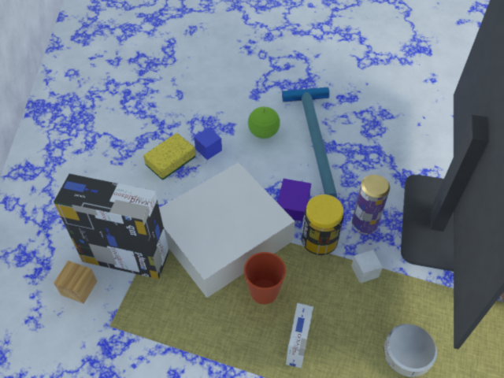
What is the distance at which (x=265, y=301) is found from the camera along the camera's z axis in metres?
1.04

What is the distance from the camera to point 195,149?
1.28m

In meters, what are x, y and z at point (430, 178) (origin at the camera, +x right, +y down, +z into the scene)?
(0.378, -0.023, 1.216)

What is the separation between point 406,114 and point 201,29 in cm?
58.7

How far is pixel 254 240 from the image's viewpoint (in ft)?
3.45

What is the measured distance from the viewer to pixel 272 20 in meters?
1.55

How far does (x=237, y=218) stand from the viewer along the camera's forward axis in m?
1.08

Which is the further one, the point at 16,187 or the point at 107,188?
the point at 16,187

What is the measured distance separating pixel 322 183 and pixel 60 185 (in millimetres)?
555

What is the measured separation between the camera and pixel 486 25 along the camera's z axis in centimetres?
107.2

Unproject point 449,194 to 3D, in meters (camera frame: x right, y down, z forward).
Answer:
(0.359, 0.009, 1.043)

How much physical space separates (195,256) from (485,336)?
0.53m

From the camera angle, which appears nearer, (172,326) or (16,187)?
(172,326)

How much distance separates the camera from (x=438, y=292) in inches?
42.06

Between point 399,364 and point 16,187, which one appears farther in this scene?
point 16,187

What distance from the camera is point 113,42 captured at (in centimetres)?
149.7

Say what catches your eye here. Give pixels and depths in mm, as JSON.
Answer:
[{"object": "hammer", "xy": [314, 131], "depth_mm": 1277}, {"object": "sponge", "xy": [169, 156], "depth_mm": 1222}]

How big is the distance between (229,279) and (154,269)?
0.14m
